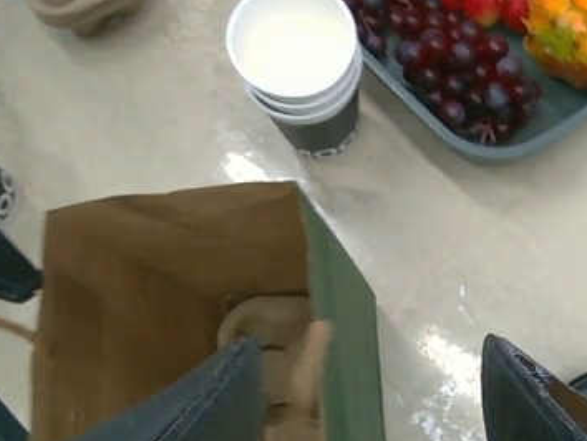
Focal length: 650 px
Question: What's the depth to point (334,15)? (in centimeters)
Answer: 45 centimeters

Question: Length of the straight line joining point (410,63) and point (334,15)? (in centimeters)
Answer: 10 centimeters

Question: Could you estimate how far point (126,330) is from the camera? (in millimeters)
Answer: 351 millimeters

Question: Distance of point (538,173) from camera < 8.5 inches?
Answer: no

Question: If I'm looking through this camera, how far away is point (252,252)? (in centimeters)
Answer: 38 centimeters

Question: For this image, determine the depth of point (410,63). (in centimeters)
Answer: 53 centimeters

